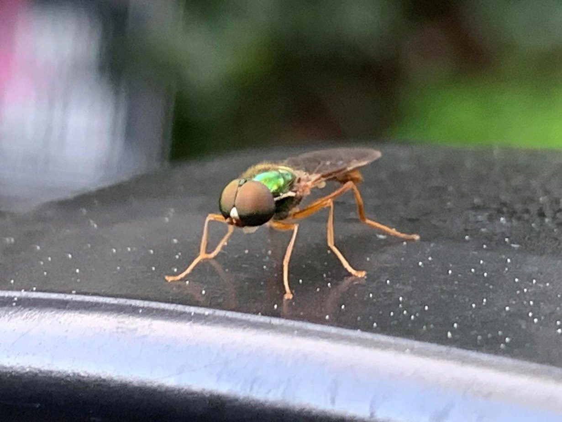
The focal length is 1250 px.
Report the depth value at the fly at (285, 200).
Approximately 5.3 cm.
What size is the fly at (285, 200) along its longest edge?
Approximately 1.0 cm.
